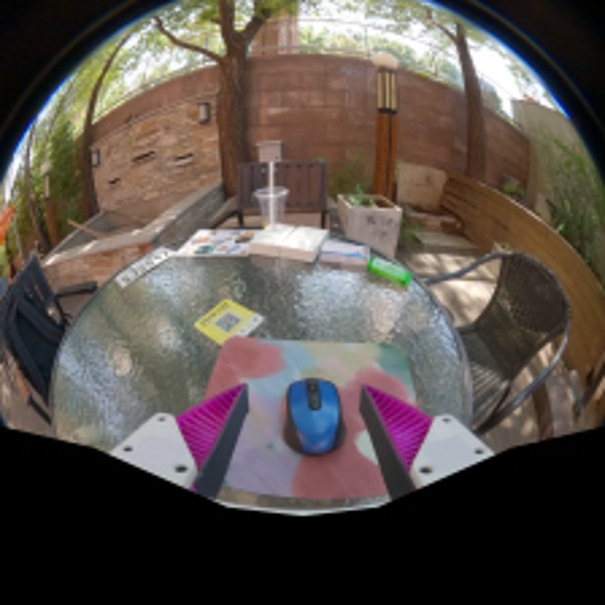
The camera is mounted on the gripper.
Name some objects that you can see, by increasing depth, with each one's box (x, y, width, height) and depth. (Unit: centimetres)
1. colorful mouse pad: [205, 338, 211, 162]; 19.6 cm
2. blue computer mouse: [284, 378, 62, 76]; 20.2 cm
3. yellow QR code card: [194, 300, 68, 46]; 36.1 cm
4. green plastic package: [367, 257, 44, 29]; 45.5 cm
5. white book: [278, 227, 49, 35]; 50.9 cm
6. white book: [248, 224, 49, 33]; 51.7 cm
7. clear plastic cup: [254, 186, 35, 41]; 55.8 cm
8. white planter box: [338, 194, 64, 65]; 165.9 cm

